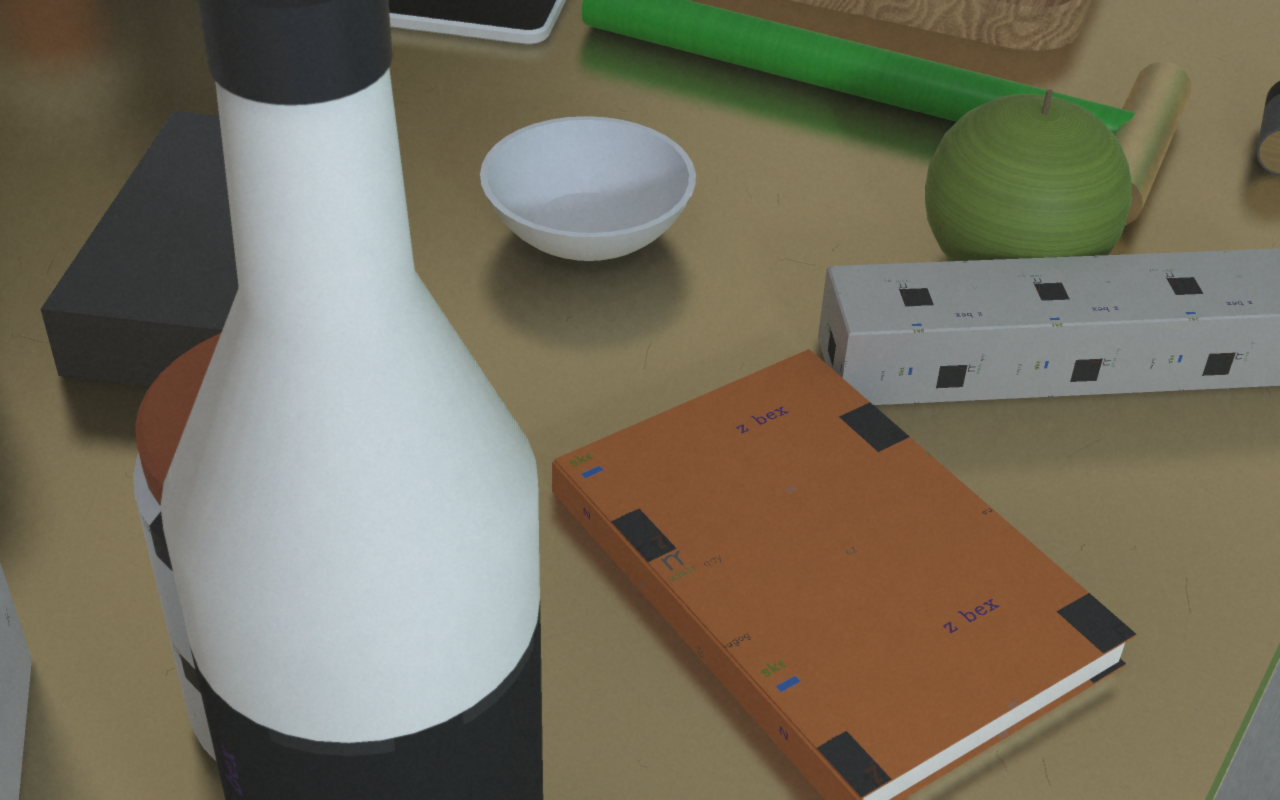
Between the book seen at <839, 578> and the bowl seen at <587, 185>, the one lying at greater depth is the bowl.
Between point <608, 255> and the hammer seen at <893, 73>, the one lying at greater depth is the hammer seen at <893, 73>.
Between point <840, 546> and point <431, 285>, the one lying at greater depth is point <431, 285>.
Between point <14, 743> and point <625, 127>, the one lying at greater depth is point <625, 127>.
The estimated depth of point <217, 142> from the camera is 704 millimeters.
